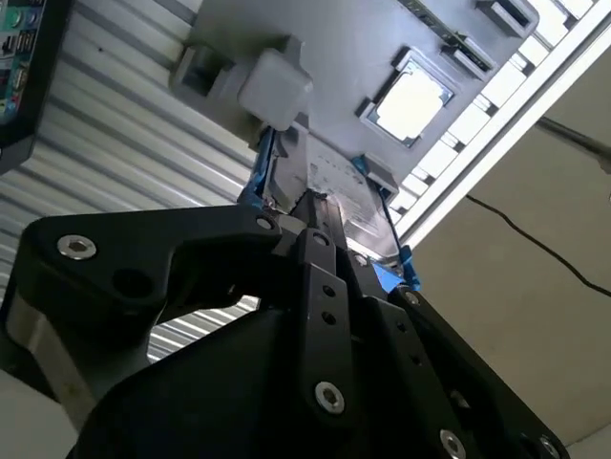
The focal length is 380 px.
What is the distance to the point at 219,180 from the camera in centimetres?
36.0

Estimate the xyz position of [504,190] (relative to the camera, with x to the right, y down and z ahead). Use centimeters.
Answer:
(67.0, -12.3, 125.6)

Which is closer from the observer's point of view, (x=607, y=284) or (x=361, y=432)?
(x=361, y=432)

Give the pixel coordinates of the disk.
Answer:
(329, 196)

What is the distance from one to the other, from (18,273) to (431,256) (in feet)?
4.706

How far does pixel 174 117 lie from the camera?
1.076 ft

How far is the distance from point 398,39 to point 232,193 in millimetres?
197

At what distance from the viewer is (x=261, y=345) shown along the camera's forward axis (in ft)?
0.260

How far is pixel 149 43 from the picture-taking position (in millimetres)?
297

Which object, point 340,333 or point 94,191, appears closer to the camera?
point 340,333

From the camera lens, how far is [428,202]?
37.4cm

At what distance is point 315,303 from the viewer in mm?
87

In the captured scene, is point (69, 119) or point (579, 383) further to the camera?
point (579, 383)

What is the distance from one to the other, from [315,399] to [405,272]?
18.0 cm

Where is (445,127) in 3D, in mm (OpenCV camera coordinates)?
(122, -86, 325)

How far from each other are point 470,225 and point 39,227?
1406mm

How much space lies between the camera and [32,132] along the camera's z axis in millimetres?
323

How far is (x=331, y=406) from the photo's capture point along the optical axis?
0.208ft
